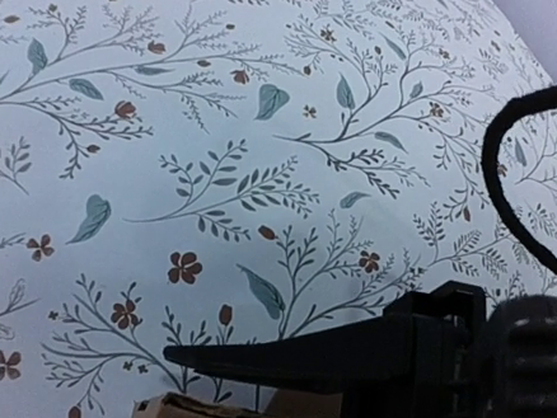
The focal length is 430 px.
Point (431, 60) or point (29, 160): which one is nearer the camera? Point (29, 160).
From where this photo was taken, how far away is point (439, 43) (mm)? About 386 mm.
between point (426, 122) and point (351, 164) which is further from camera Point (426, 122).
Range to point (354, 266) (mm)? About 236 mm.
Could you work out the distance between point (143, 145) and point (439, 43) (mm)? About 312 mm.
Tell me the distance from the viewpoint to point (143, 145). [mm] About 218 mm.
